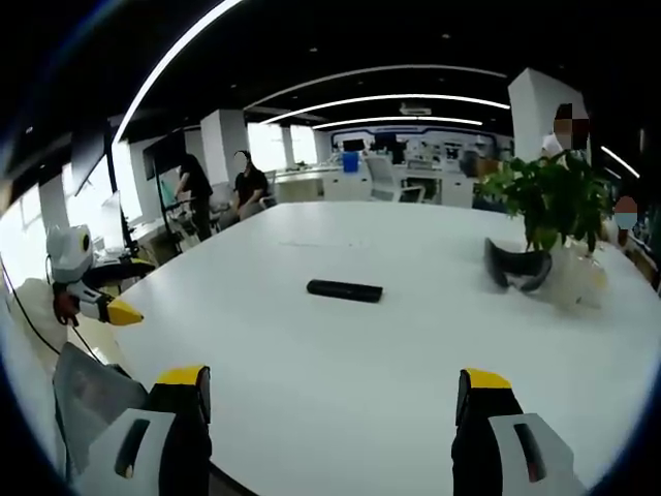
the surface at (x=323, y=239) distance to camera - 69.0 centimetres.
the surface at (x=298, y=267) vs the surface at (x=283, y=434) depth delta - 34.9 centimetres.
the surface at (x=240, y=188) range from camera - 215.0 centimetres.
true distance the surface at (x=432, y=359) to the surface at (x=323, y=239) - 50.9 centimetres.
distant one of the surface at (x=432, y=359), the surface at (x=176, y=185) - The surface at (x=176, y=185).
